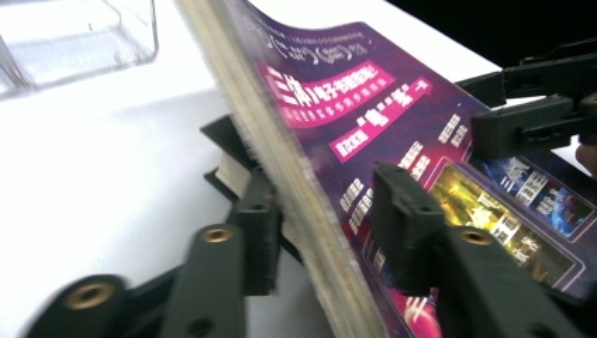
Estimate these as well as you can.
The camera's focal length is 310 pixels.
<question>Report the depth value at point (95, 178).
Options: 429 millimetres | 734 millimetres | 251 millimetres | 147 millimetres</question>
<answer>147 millimetres</answer>
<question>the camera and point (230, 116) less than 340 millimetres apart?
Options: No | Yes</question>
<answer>Yes</answer>
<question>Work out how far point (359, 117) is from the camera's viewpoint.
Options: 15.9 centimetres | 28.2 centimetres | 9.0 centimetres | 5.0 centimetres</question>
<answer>15.9 centimetres</answer>
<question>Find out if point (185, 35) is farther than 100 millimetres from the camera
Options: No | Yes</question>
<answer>Yes</answer>
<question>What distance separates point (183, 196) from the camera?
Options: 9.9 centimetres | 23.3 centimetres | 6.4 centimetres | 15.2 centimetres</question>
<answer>15.2 centimetres</answer>
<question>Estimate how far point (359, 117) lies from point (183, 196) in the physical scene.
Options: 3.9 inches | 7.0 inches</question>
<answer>3.9 inches</answer>
